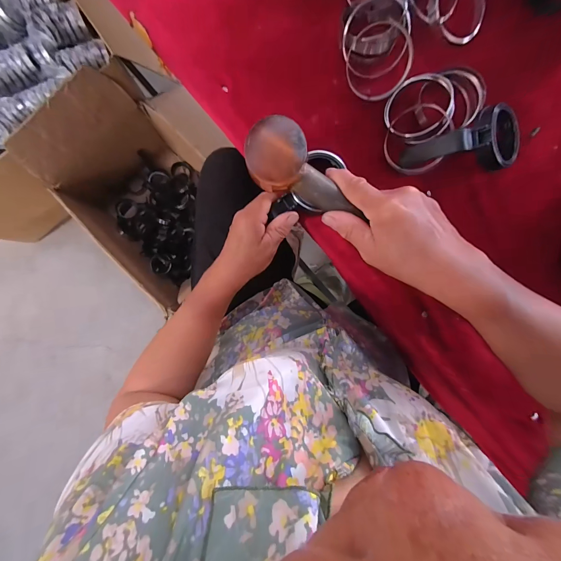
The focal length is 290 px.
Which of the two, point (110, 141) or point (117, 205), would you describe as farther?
point (117, 205)

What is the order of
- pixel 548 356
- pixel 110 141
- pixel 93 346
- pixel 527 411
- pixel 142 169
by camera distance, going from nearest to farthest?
pixel 548 356, pixel 527 411, pixel 110 141, pixel 142 169, pixel 93 346

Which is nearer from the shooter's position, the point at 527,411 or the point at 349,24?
the point at 349,24

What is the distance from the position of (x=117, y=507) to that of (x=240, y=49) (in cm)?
46.8

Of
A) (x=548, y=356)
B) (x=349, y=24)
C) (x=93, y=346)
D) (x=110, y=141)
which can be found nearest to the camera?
(x=548, y=356)

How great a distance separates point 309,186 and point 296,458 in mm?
230

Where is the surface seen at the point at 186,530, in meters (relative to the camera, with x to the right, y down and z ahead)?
(-0.057, 0.153, 0.175)

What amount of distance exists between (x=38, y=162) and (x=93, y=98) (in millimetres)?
217

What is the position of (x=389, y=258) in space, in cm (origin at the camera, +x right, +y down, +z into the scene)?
(9.6, -2.0, 25.2)

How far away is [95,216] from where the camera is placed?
0.950 metres

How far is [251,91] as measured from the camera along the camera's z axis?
354 millimetres

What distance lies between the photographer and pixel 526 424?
0.360 m

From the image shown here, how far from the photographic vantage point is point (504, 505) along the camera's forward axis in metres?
0.197

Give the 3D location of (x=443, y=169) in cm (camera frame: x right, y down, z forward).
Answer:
(19.2, -13.1, 33.9)

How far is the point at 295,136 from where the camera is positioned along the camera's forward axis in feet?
0.752

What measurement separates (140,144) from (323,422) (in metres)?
1.024

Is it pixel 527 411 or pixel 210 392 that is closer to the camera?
pixel 210 392

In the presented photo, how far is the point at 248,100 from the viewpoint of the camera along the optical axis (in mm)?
355

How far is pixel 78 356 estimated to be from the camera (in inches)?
44.88

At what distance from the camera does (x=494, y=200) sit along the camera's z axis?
0.360 meters

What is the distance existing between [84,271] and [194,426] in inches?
45.73

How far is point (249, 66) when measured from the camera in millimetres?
354

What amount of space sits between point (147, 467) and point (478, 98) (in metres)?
0.497
